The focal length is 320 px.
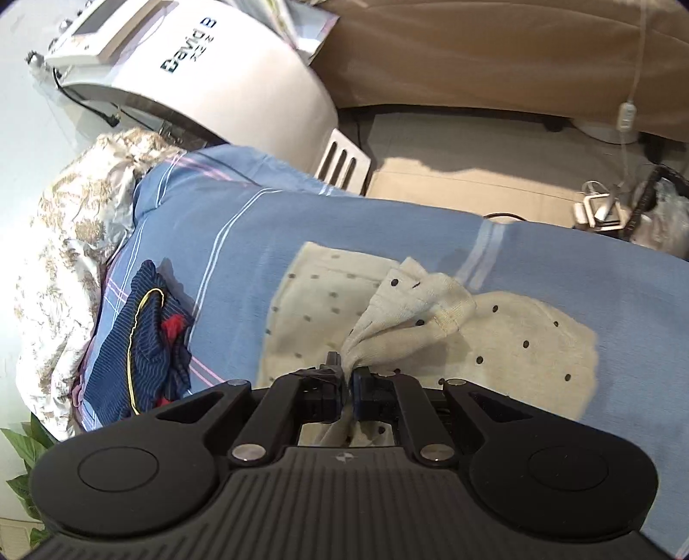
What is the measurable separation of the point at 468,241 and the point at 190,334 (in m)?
0.358

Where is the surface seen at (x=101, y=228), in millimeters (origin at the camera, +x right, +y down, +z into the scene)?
(-524, -113, 535)

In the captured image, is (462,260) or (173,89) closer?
(462,260)

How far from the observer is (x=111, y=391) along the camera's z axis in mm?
388

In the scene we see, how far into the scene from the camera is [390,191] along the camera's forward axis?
41.24 inches

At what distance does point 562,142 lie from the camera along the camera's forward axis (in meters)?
0.780

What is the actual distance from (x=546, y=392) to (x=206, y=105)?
76.2 centimetres

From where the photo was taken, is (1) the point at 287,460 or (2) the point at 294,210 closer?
(1) the point at 287,460

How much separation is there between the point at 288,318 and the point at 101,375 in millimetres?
404

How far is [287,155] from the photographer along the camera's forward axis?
0.791 m

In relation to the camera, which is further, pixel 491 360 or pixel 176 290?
pixel 176 290

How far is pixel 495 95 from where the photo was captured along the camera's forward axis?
2.345 ft

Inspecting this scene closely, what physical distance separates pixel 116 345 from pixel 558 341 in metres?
0.564

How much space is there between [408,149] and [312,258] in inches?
36.72

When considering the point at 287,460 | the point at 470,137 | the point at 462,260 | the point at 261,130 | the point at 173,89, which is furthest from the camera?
the point at 470,137

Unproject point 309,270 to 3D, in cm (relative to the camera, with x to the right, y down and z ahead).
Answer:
(-3.3, -1.0, 28.8)

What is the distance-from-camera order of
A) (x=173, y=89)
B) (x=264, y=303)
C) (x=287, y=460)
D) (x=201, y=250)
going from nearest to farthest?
(x=287, y=460)
(x=264, y=303)
(x=201, y=250)
(x=173, y=89)

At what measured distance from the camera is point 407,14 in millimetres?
563

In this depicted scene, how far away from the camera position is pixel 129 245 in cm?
59.9

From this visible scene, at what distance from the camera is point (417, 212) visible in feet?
0.960

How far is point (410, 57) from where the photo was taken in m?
0.715

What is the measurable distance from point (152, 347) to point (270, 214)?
23.2 centimetres

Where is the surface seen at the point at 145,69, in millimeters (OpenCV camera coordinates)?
(-443, -469, 488)
